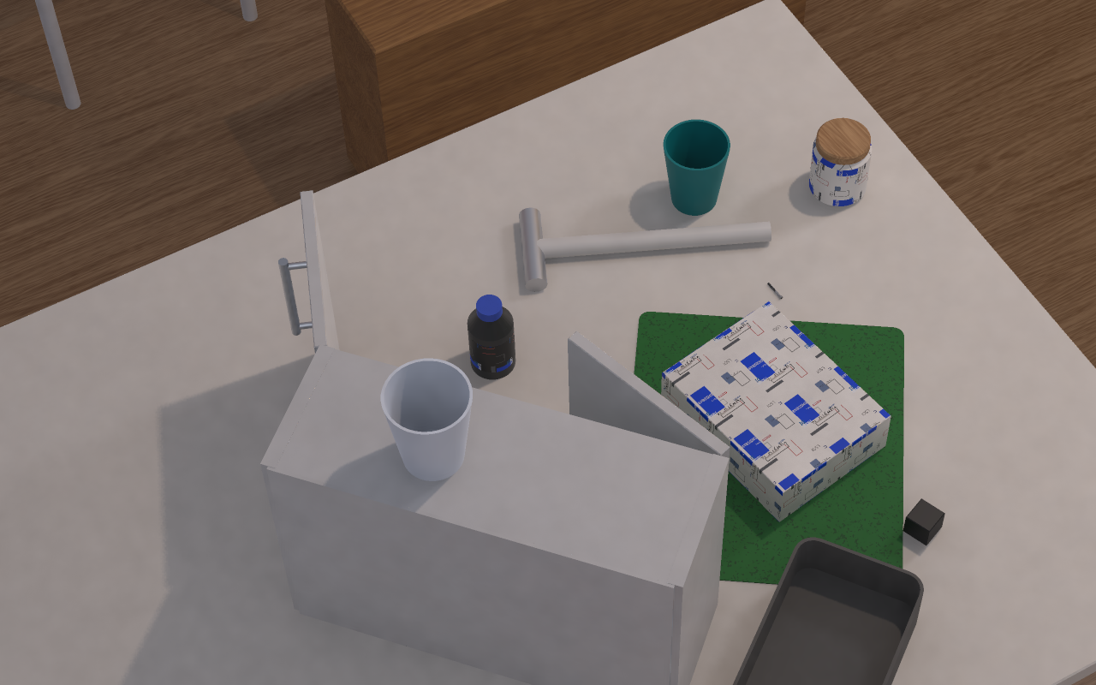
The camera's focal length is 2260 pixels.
The distance between the lens and the bottle located at [491, 338] is 2.6 meters.
The jar located at [840, 162] lies at a distance from point [121, 331] of about 0.9 meters.
Seen from the camera, point [967, 191] lies at a depth of 4.0 meters.
In camera coordinates, the jar located at [840, 162] has a depth of 2.7 meters.
Of the two, point [908, 212] and point [330, 586], the farther is point [908, 212].
From the viewpoint of this photo, the cup located at [695, 164] is 2.8 meters away.
